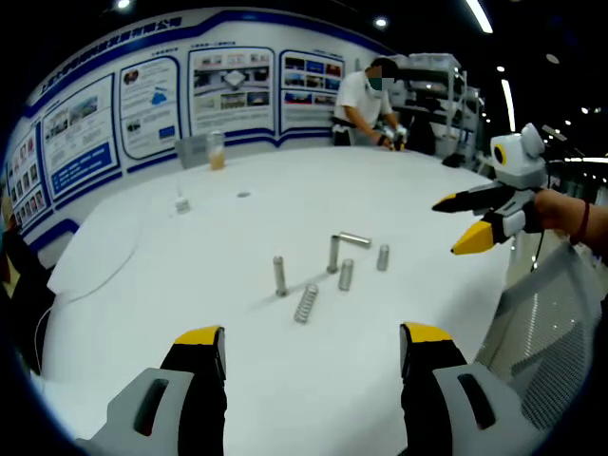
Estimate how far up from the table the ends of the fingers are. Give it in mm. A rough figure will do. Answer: 91 millimeters.
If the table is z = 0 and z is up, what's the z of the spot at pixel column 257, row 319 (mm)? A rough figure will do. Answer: 0 millimeters.
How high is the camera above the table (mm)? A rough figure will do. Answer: 203 millimeters.
